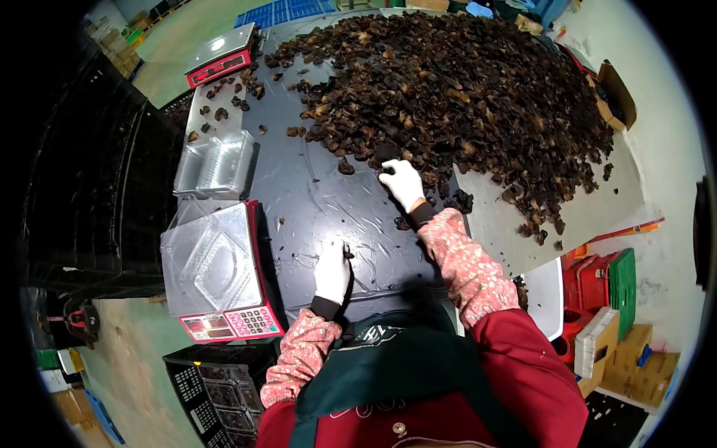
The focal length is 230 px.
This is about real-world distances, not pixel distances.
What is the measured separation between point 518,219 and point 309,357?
63.3cm

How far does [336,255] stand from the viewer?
45.6 cm

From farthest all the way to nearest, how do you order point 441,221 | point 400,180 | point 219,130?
point 219,130 → point 400,180 → point 441,221

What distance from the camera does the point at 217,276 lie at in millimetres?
412

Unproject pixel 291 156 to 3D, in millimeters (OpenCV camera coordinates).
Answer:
(-189, -204, 561)

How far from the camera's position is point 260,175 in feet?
1.836

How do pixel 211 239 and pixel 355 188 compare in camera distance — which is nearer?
pixel 211 239

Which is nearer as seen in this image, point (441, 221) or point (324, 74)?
point (441, 221)

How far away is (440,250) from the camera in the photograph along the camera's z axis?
15.49 inches

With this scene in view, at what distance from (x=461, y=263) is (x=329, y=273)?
0.822 feet

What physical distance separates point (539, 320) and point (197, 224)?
1.376m

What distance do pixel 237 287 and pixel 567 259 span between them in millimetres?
1963

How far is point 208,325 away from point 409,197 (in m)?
0.563

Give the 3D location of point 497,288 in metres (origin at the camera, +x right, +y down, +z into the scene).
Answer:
(0.206, 0.083, 0.297)

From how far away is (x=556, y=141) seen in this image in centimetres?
47.7

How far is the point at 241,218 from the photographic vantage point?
432 millimetres

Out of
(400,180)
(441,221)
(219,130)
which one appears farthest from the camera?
(219,130)

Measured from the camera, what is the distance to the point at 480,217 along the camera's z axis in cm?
53.9

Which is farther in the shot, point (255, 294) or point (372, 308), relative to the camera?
point (372, 308)

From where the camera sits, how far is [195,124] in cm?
56.6

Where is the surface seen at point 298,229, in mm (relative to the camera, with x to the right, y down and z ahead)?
(-154, -11, 533)

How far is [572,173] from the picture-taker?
503mm

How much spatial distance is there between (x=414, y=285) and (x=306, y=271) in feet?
0.833
